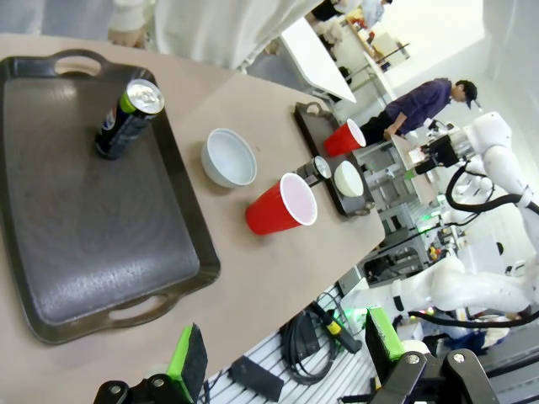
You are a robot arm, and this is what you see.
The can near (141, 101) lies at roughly 32 centimetres from the camera.
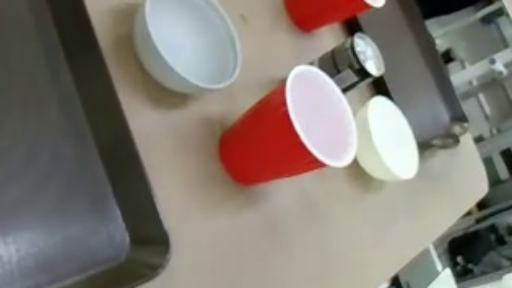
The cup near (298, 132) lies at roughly 48 centimetres from the camera.
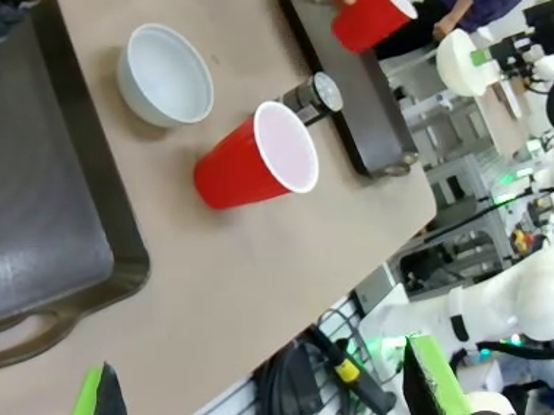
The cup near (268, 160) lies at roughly 50 centimetres from the camera.
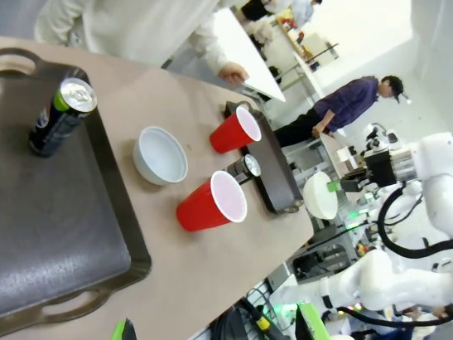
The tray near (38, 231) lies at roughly 34 centimetres from the camera.
